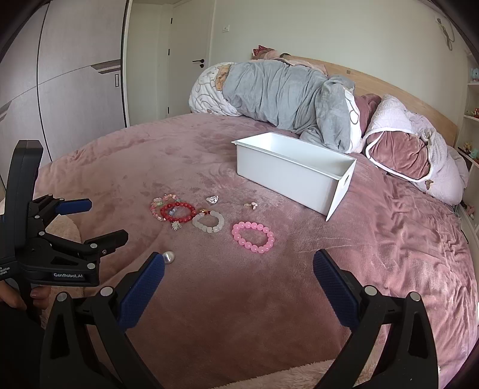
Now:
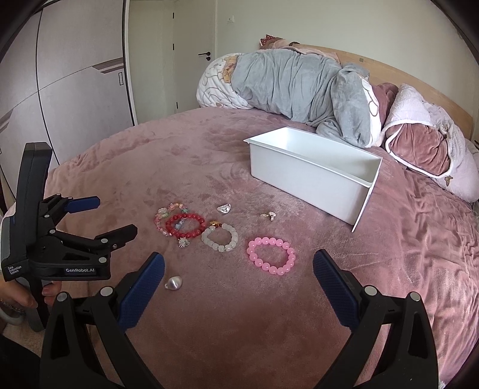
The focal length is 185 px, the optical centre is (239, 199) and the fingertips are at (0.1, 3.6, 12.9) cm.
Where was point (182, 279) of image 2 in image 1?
[175, 254]
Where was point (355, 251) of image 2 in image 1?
[328, 236]
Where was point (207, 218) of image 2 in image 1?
[197, 207]
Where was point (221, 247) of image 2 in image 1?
[210, 228]
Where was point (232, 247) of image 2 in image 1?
[219, 229]
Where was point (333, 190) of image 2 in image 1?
[309, 186]
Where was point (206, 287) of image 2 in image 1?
[196, 260]
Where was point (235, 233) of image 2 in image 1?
[222, 218]
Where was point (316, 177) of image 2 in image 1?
[295, 174]
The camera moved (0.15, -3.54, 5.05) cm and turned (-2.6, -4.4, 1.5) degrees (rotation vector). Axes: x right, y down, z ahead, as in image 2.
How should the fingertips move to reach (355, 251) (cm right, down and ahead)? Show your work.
Same point in image 1: (328, 236)
Lens distortion: too large to triangulate
Depth by eye ≈ 25.1 cm
Right of the camera ≈ 19.2 cm
Down from the camera ≈ 8.7 cm
From the fingertips = (right, down, depth) − fingertips = (19.2, 8.7, 25.1) − (0.1, 3.6, 12.9) = (19.1, 5.1, 12.2) cm
Between the fingers? no
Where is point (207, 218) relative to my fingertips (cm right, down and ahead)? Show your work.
Same point in image 1: (197, 207)
Lens distortion: small
Without the rotation = (197, 207) rotated by (2.6, 4.4, -1.5) degrees = (212, 199)
Parallax in y = 199 − 218 = -19 px
Pixels from centre = 199 − 199 = 0 px
Depth = (focal length × move down − pixels from centre × move ahead) ÷ parallax = (185 × (-3.54) − 0 × 5.05) ÷ (-19) = (-654.9 − 0) ÷ (-19) = -654.9 ÷ (-19) = 34.5 cm
Right of the camera ≈ -6.0 cm
Down from the camera ≈ 3.7 cm
From the fingertips = (right, down, depth) − fingertips = (-6.0, 3.7, 34.5) − (0.1, 3.6, 12.9) = (-6.1, 0.1, 21.6) cm
Between the fingers? no
